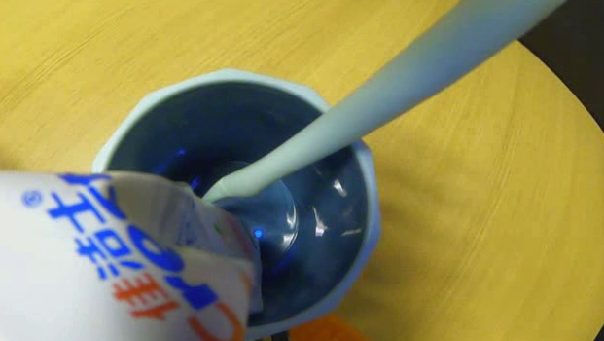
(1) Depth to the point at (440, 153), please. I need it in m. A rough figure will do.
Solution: 0.24
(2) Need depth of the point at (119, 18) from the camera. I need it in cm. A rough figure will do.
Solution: 24
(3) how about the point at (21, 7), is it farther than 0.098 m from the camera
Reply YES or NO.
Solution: YES
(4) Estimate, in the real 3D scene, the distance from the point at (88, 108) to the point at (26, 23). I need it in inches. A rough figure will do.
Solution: 8
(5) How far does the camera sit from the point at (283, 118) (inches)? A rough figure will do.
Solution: 4
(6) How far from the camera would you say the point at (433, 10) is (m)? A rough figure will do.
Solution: 0.32
